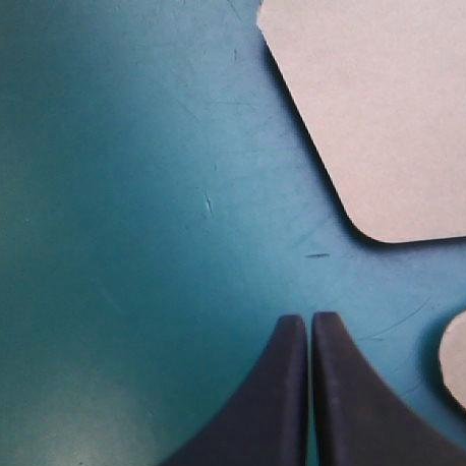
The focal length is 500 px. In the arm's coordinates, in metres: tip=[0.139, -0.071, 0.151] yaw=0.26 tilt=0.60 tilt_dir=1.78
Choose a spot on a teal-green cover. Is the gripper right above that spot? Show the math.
Teal-green cover: at (136, 204)
Spot straight below the gripper: (303, 347)
Gap right in the image ≈ -0.068 m
Gap up in the image ≈ 0.062 m
Image right, in the arm's axes = (cos(yaw), sin(yaw)) = (cos(0.26), sin(0.26)) = (0.966, 0.257)
Image up, in the arm's axes = (-sin(yaw), cos(yaw)) = (-0.257, 0.966)
Move = gap right × image right + gap up × image up = -0.068 × (0.966, 0.257) + 0.062 × (-0.257, 0.966) = (-0.082, 0.042) m
Goal = tip + move = (0.139, -0.071) + (-0.082, 0.042) = (0.057, -0.029) m
Length of the move = √((-0.082)² + 0.042²) = 0.092 m
Lined up (within 0.02 m)? 0.092 ≥ 0.02, so no
